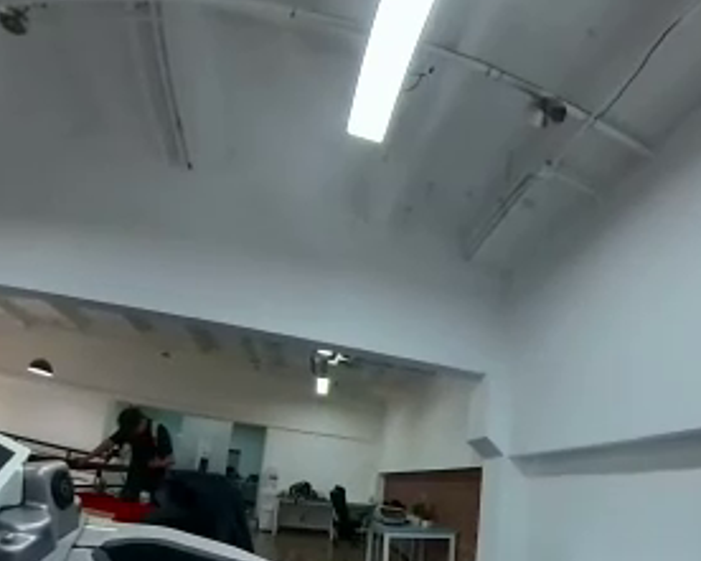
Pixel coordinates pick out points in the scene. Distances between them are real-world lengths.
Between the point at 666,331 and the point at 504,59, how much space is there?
5.391 ft

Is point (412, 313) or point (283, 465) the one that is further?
point (283, 465)

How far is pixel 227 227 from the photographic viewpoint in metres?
3.19

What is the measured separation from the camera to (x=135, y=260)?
301.0 centimetres

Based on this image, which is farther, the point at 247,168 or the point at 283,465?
the point at 283,465

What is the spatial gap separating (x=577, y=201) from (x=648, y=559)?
2.32 m

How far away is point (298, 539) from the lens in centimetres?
501.0

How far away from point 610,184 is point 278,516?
19.033ft

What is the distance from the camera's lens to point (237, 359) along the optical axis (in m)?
6.00

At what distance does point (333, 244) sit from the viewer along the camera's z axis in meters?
3.23

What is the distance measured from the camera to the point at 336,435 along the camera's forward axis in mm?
5408

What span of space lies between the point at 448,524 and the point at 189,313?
3285mm

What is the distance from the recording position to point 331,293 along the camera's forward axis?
9.996ft

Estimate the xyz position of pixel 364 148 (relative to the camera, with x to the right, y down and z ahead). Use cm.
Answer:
(7.4, -95.6, 289.6)

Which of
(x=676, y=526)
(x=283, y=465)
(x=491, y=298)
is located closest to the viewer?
(x=676, y=526)

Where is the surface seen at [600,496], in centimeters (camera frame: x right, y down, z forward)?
(135.4, 116.6, 157.2)

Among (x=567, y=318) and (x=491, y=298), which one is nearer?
(x=567, y=318)

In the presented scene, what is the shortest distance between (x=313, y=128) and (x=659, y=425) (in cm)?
281.8

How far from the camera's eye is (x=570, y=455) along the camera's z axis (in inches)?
76.99

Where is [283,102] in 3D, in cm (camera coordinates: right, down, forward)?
(-48.3, -119.4, 270.7)

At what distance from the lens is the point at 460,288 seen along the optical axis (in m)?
3.21

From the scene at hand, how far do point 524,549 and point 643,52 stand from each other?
3.20m

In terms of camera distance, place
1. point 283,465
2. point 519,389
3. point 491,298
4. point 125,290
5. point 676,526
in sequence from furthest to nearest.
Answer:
point 283,465, point 491,298, point 125,290, point 519,389, point 676,526
